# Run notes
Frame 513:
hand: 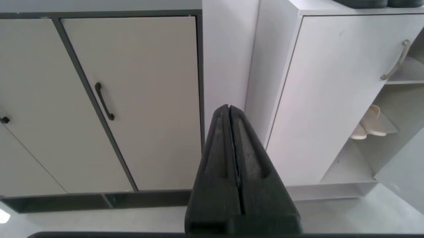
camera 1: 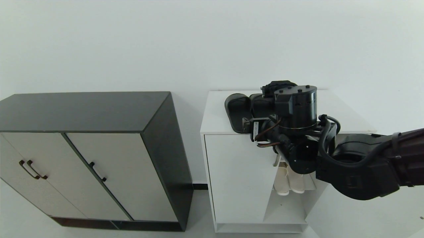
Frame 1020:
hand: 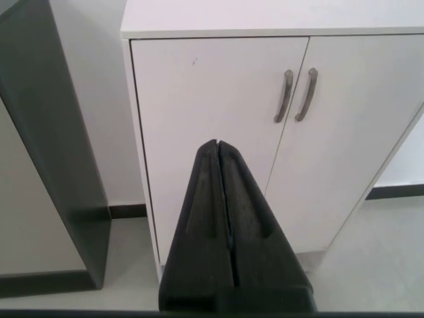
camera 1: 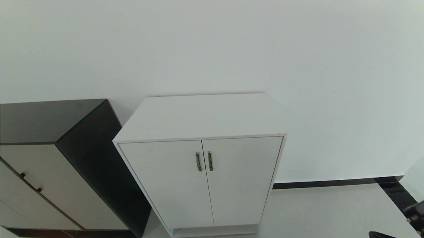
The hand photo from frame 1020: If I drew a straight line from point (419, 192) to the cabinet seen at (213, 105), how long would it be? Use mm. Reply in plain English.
distance from point (419, 192) to the cabinet seen at (213, 105) is roughly 1081 millimetres
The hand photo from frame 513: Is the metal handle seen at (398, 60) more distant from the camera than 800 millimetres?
no
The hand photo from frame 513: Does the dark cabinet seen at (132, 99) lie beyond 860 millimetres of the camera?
no
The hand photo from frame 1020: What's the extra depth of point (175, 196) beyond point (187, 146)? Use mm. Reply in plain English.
From the camera, point (175, 196) is more distant than point (187, 146) by 84 millimetres.
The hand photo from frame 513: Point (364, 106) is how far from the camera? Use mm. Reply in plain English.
Point (364, 106) lies at roughly 518 millimetres from the camera.
